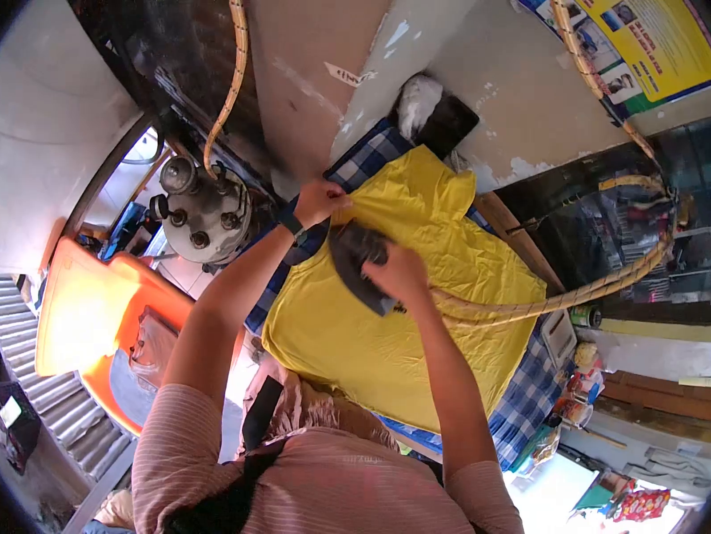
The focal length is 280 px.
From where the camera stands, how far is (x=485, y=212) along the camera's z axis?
0.66m

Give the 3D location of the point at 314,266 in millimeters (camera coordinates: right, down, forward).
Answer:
(-79, 0, 522)

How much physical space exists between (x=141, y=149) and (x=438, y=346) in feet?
5.31

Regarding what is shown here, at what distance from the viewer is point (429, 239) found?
0.56m

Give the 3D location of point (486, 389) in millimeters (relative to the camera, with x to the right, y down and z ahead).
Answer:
(337, 321, 601)

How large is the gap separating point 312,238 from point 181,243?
426 mm

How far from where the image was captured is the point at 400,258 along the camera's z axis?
416 millimetres

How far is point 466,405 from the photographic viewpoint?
0.32m

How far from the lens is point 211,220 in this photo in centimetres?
68.6

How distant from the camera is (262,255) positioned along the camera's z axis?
0.38m

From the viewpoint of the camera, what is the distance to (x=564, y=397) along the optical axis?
0.67m

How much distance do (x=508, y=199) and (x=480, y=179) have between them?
13.8cm

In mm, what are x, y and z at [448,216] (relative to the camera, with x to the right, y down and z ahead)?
(202, -110, 571)

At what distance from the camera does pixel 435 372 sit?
0.36 metres

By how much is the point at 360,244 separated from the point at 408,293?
0.344 ft

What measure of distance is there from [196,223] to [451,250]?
67.4 cm

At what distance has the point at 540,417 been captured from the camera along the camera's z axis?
658 mm
